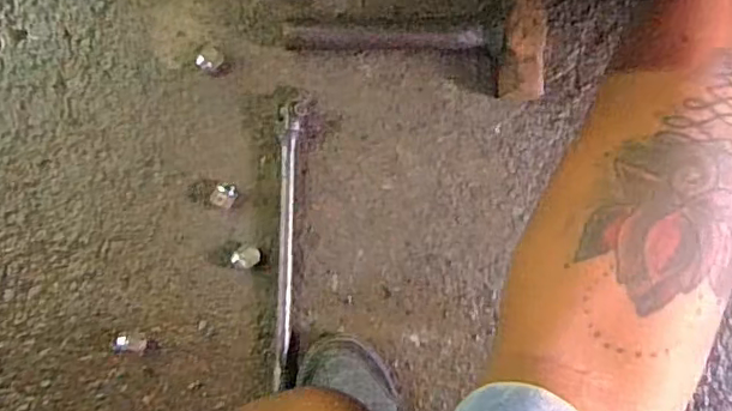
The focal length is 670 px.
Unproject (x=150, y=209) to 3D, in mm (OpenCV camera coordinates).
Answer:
(-213, 3, 667)

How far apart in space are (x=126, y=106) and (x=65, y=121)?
61mm

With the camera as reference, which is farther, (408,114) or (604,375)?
(408,114)

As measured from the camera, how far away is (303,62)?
67.6cm

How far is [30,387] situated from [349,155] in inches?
14.97

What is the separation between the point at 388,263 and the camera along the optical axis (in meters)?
0.680

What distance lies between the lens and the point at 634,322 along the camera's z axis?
27.0cm

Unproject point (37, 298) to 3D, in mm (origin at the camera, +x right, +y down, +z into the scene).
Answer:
(-317, 90, 654)

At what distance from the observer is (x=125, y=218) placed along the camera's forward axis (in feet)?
2.181

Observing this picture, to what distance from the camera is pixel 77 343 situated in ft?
2.138

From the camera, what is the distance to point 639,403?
266mm

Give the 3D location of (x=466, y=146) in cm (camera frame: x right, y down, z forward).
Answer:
(10.4, -6.1, 69.4)

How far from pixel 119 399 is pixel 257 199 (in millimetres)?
233

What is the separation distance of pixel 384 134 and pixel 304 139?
0.083 metres

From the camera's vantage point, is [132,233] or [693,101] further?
[132,233]

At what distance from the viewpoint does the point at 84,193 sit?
2.180ft

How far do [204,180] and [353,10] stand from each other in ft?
0.757

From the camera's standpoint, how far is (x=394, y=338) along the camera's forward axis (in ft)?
2.197

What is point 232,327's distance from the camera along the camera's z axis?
677mm
